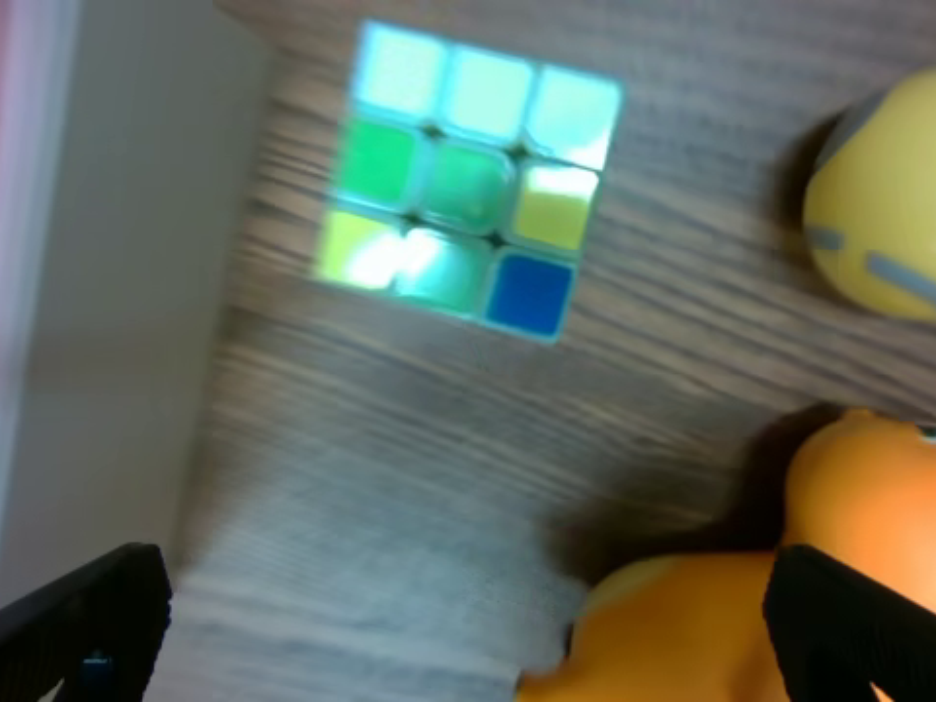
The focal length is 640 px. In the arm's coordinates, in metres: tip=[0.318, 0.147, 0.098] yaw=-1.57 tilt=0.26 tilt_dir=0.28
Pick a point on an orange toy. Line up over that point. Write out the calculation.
Orange toy: pixel (923, 504)
Spot straight below the gripper: (482, 399)
Offset right in the picture ≈ 0.101 m
Offset up in the picture ≈ -0.008 m
Picture right, in the arm's axes = (cos(yaw), sin(yaw)) = (cos(-1.57), sin(-1.57)) = (0.001, -1.000)
Picture up, in the arm's axes = (-sin(yaw), cos(yaw)) = (1.000, 0.001)
Move = offset right × picture right + offset up × picture up = 0.101 × (0.001, -1.000) + (-0.008) × (1.000, 0.001) = (-0.008, -0.101) m
Target = tip + move = (0.318, 0.147) + (-0.008, -0.101) = (0.310, 0.046) m
Length of the move = √((-0.008)² + (-0.101)²) = 0.101 m
Already lined up (within 0.02 m)? 0.101 ≥ 0.02, so no
